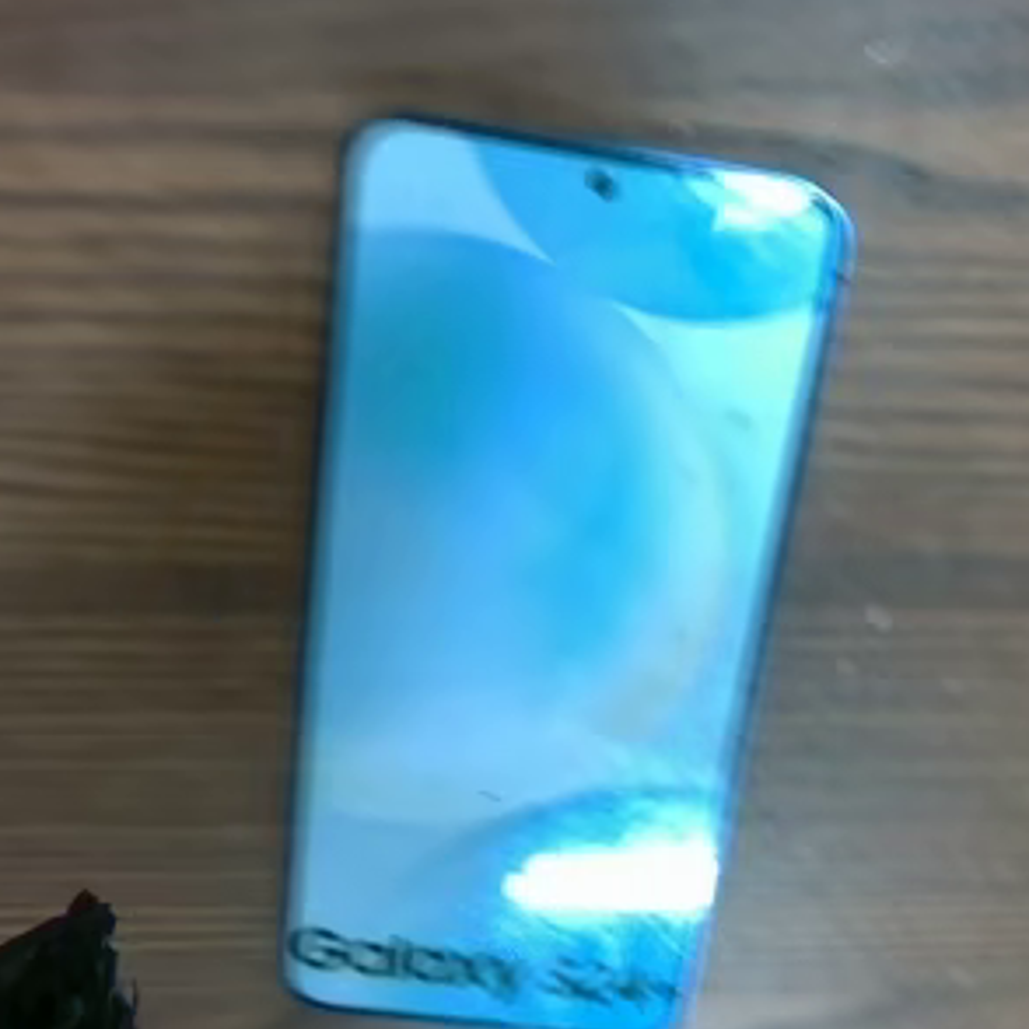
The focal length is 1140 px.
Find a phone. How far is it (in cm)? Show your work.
Position in the image: (586, 285)
Edges: (314, 555), (766, 609)
Span in pixels = sqrt((766 - 314)**2 + (609 - 555)**2) = 455 px
Actual span ~ 7.4 cm
Distance from the camera = focal length * actual span / span in pixels = 1140 * 7.4 / 455 = 18.5 cm
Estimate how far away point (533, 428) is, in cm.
17.7
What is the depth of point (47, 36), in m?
0.165
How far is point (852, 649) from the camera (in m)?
0.202
